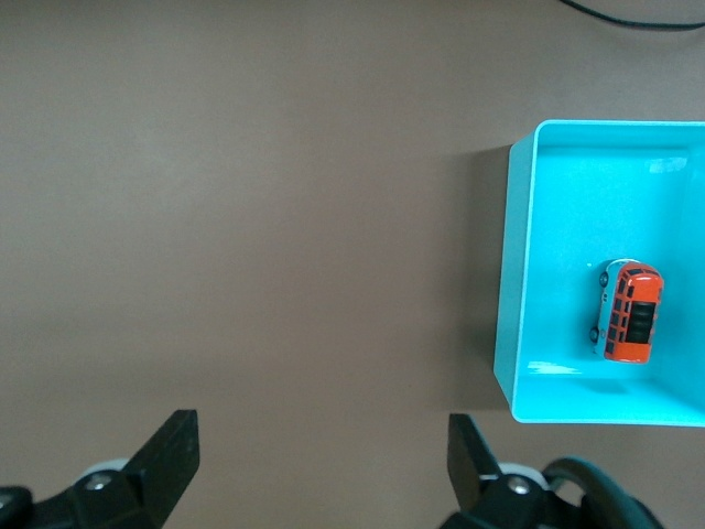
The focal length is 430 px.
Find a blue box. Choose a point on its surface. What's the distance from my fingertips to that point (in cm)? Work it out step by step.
Where the fingertips would meet: pixel (327, 421), depth ≈ 16.4 cm
Blue box: pixel (600, 192), depth ≈ 51.4 cm
Forward = object depth - fingertip depth = 51.4 - 16.4 = 35.0 cm
Right of the fingertips ≈ 30.9 cm
Down from the fingertips ≈ -15.0 cm
Total distance = √(forward² + right² + down²) = √(35.0² + 30.9² + (-15.0)²) = 49.0 cm
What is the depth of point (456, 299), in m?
0.54
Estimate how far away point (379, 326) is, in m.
0.55
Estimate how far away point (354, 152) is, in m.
0.52
